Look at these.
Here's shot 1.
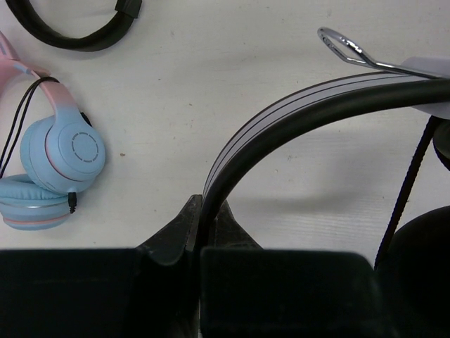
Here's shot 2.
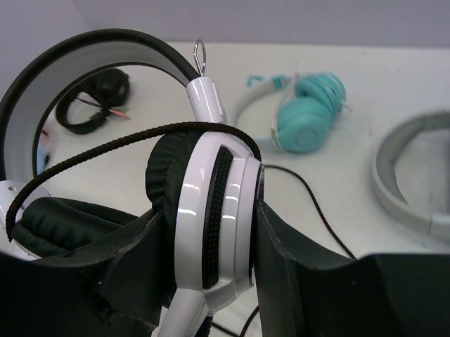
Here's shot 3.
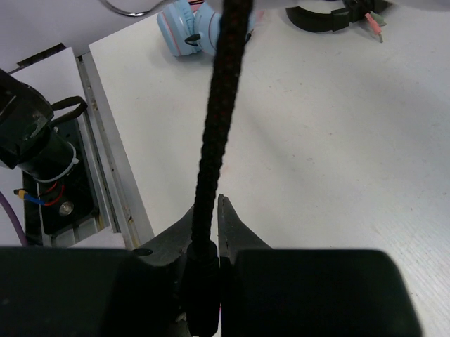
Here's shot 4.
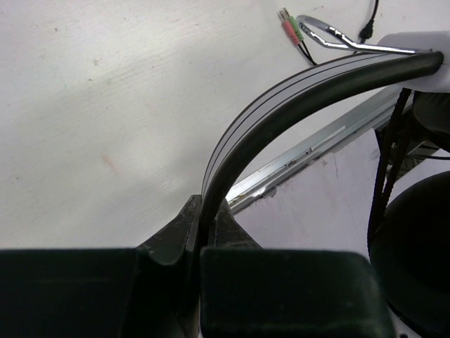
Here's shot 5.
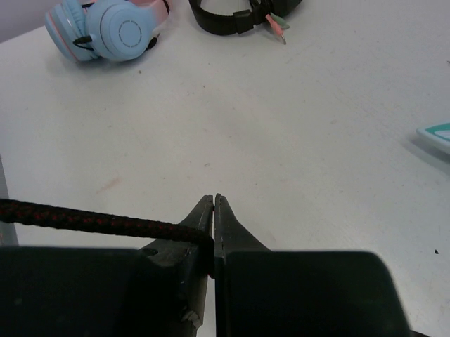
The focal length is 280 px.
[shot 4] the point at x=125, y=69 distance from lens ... 304 mm.
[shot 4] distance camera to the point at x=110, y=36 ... 294 mm.
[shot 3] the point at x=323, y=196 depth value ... 303 mm.
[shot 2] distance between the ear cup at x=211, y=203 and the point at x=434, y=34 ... 601 mm.
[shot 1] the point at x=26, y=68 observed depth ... 296 mm.
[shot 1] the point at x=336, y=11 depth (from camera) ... 273 mm.
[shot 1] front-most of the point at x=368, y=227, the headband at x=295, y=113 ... The headband at x=295, y=113.
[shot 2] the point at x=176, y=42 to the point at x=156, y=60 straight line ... 655 mm.
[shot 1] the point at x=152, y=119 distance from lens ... 326 mm.
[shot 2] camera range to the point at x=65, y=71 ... 200 mm.
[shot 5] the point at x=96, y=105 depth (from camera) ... 371 mm.
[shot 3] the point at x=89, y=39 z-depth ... 567 mm.
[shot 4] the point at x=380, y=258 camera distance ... 167 mm.
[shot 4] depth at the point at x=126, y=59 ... 303 mm.
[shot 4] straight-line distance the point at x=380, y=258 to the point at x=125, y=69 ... 295 mm.
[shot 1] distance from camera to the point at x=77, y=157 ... 284 mm.
